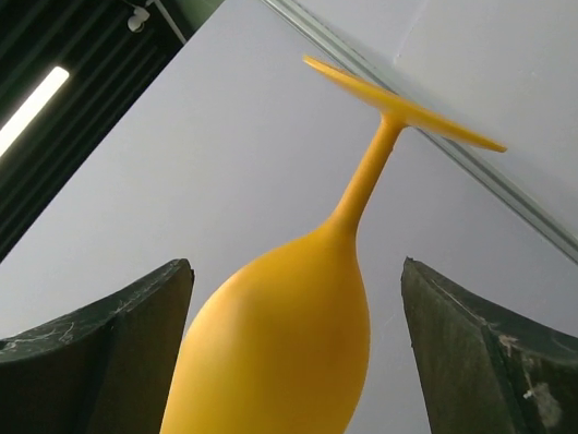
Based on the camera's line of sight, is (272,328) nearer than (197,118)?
Yes

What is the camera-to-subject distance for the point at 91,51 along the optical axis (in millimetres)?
2267

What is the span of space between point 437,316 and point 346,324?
0.174ft

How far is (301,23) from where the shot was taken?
0.787 meters

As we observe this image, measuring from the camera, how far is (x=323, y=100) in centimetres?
78.4

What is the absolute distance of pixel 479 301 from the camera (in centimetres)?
10.2

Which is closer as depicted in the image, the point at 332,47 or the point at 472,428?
the point at 472,428

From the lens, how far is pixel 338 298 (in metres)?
0.157

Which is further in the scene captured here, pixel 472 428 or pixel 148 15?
pixel 148 15

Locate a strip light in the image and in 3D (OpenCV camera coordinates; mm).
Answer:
(13, 131), at (-1374, -427, 2160)

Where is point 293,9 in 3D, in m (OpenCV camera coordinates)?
(0.009, -0.383, 0.787)

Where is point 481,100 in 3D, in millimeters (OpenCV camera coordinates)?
(274, -165, 598)

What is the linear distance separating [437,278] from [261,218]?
670 millimetres

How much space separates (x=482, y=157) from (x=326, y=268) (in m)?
0.680

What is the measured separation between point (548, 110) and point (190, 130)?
22.82 inches

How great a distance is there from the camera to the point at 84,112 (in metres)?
2.526

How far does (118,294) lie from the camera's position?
0.110 metres

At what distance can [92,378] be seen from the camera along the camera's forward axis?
81 mm
